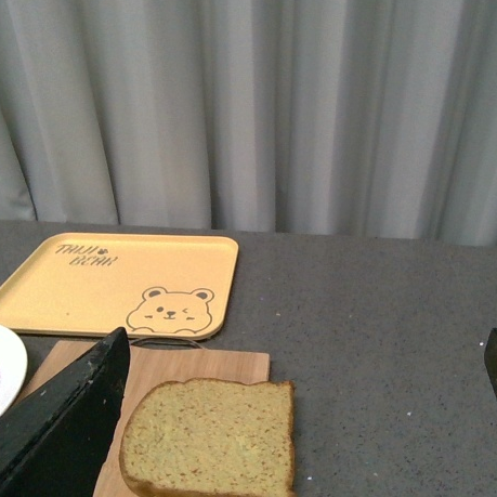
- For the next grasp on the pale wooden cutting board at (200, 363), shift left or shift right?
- The pale wooden cutting board at (200, 363)? left.
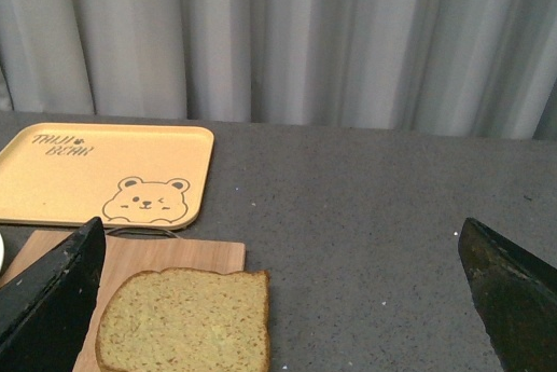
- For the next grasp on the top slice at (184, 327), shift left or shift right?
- The top slice at (184, 327)? left.
